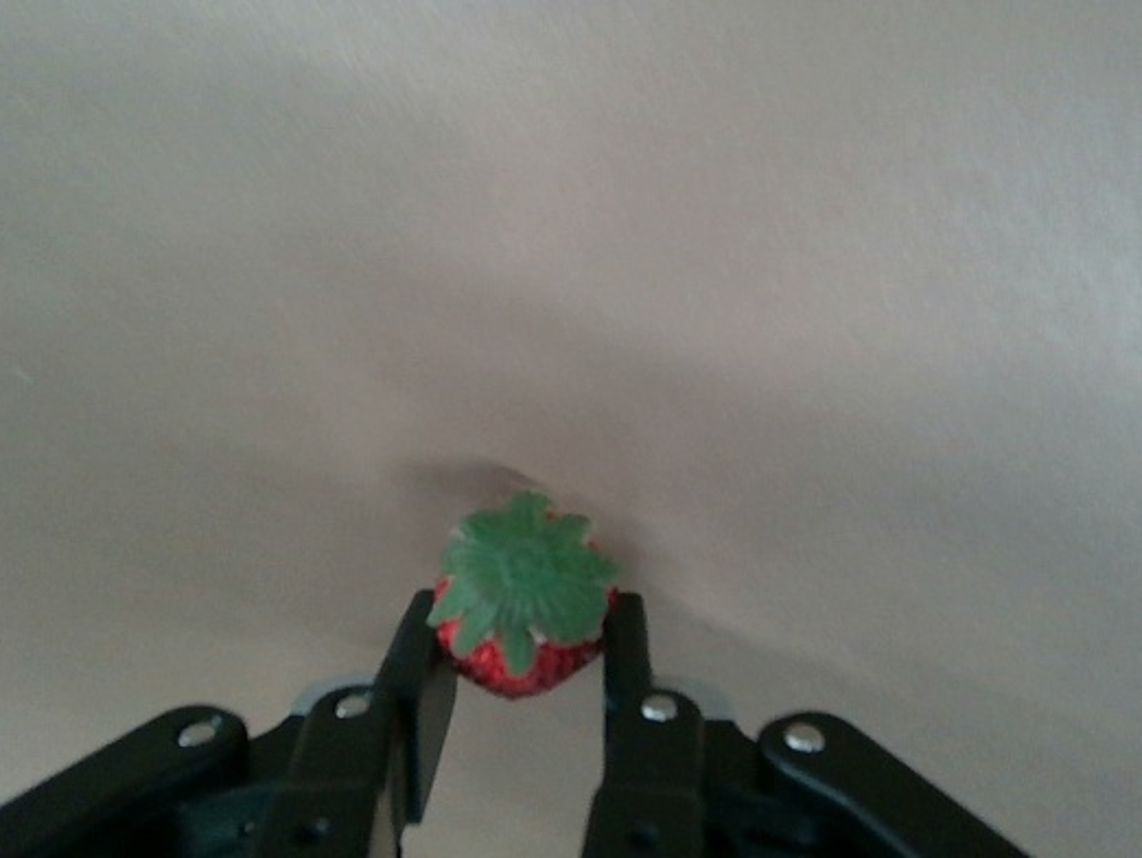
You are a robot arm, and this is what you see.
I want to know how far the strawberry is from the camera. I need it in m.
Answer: The strawberry appears at a camera distance of 0.133m.
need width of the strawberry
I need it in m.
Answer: The real width of the strawberry is roughly 0.029m.
